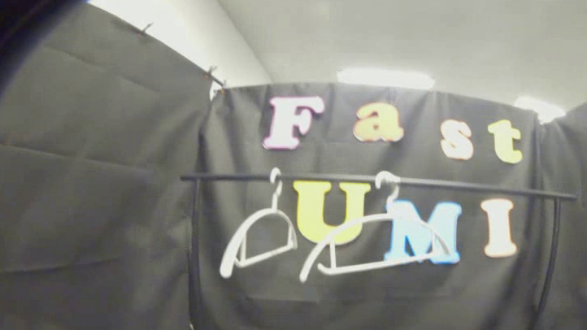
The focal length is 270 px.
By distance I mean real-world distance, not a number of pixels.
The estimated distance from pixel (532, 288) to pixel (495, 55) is 239.8 centimetres.
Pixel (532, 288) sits 70.2 centimetres from the camera.
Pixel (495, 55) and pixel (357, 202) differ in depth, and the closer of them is pixel (357, 202).
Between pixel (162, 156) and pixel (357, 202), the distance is 94.4 centimetres.
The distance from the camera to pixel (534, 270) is 73.0 centimetres.
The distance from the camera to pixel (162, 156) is 113.2 centimetres.
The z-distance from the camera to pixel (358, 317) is 86.5 centimetres.
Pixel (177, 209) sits 113.7 centimetres from the camera.
